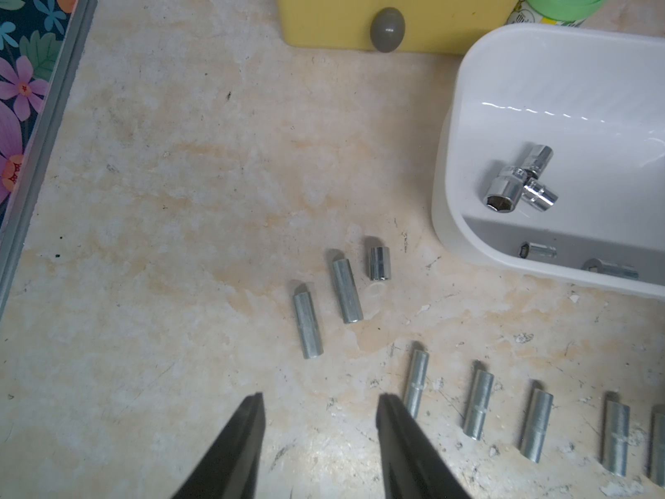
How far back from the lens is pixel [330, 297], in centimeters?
23.6
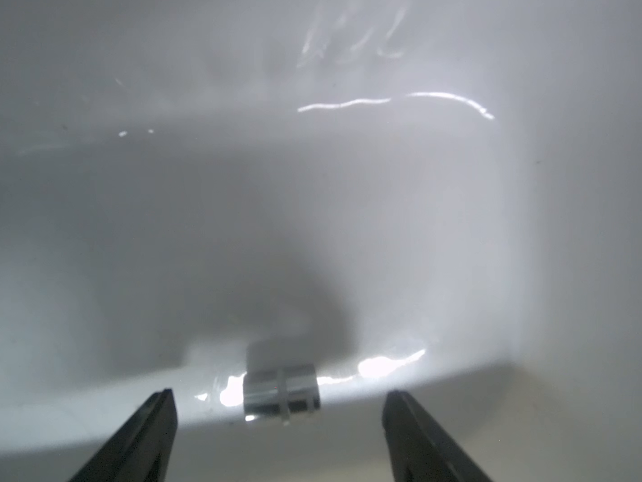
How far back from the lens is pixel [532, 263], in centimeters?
12.2
